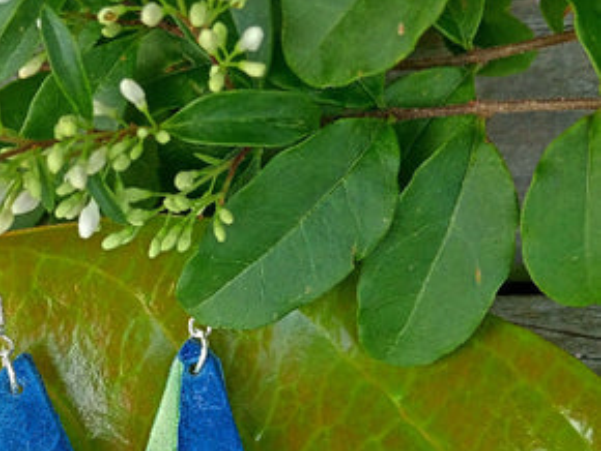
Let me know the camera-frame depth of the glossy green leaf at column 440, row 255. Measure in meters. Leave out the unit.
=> 0.182
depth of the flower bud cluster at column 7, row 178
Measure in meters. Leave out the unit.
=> 0.163
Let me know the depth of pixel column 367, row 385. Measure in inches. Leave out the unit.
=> 7.8
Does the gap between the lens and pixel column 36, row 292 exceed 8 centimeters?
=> yep
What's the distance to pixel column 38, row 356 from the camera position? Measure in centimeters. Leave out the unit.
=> 20.1
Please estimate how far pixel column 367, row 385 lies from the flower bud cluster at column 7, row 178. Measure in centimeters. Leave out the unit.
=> 5.9
